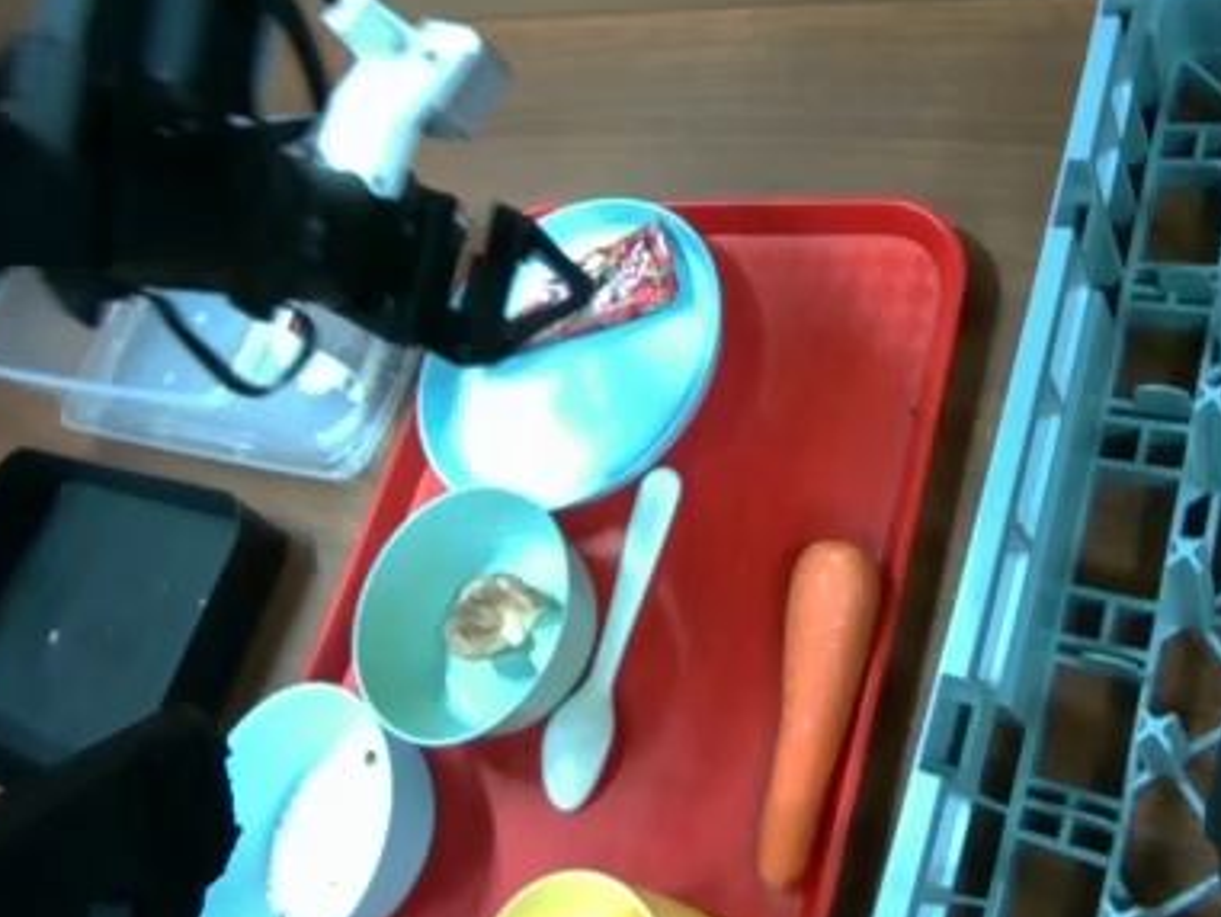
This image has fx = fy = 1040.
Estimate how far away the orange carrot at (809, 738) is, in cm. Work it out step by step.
Physical size ~ 12.9 cm
Endpoints: (785, 885), (842, 543)
Size in pixels = sqrt((842 - 785)**2 + (885 - 543)**2) = 347 px
Distance from the camera = focal length * physical size / size in pixels = 1040 * 12.9 / 347 = 38.7 cm
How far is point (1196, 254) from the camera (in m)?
0.430
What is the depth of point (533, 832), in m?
0.453
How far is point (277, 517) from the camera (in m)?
0.611
